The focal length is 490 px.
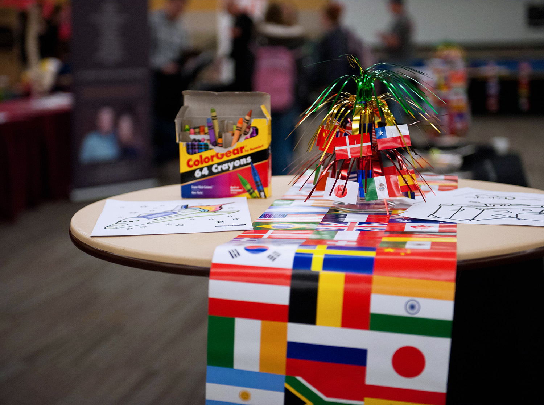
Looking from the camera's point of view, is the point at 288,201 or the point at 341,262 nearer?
the point at 341,262

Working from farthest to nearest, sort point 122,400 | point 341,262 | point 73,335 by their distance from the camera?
point 73,335 > point 122,400 > point 341,262

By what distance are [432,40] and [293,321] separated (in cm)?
1042

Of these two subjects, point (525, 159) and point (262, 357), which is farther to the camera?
point (525, 159)

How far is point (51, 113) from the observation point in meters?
3.42

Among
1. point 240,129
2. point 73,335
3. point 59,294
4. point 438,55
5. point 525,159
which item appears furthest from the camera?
point 525,159

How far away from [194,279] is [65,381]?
866 mm

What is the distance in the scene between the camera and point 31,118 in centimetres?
324

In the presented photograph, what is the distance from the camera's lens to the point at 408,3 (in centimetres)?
1003

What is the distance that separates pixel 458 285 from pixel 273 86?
7.85ft

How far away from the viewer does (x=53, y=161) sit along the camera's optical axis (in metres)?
3.50

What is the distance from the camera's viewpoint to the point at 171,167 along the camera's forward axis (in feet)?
16.5

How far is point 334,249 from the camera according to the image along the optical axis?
0.72m

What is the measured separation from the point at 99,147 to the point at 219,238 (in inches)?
123

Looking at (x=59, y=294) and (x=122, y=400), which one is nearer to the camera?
(x=122, y=400)

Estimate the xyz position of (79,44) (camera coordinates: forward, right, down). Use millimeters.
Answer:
(3391, -1321, -1084)

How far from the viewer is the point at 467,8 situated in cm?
977

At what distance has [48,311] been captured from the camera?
2027 millimetres

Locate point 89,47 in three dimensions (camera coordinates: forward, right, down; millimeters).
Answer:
(3445, -1276, -1084)

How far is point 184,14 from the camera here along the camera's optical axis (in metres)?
8.07

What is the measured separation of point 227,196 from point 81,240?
34 centimetres

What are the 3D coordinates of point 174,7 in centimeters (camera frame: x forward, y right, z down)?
(428, -85, -170)

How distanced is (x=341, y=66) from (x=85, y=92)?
73.2 inches
